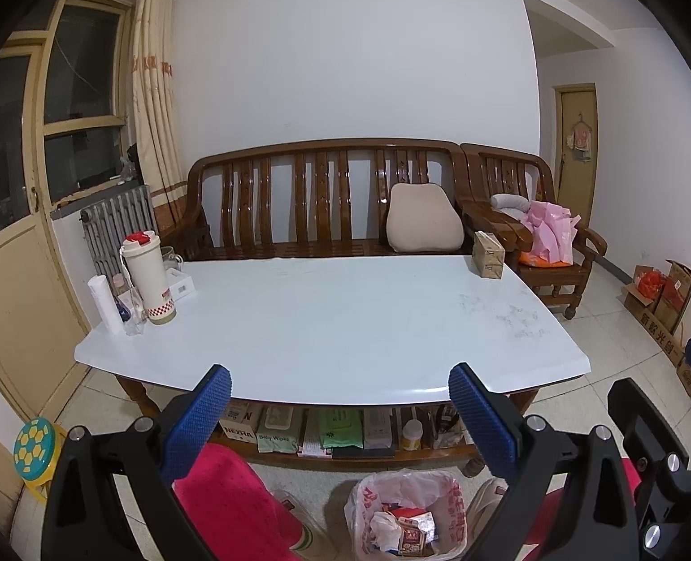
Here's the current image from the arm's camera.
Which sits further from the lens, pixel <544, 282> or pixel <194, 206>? pixel <194, 206>
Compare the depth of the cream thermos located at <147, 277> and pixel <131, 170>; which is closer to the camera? cream thermos located at <147, 277>
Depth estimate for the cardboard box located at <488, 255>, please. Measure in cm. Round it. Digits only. 59
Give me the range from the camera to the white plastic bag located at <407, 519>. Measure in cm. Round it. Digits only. 44
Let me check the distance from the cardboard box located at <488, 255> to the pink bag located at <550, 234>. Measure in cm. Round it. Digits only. 82
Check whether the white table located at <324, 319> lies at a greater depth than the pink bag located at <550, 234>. No.
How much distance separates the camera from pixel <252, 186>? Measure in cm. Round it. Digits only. 154
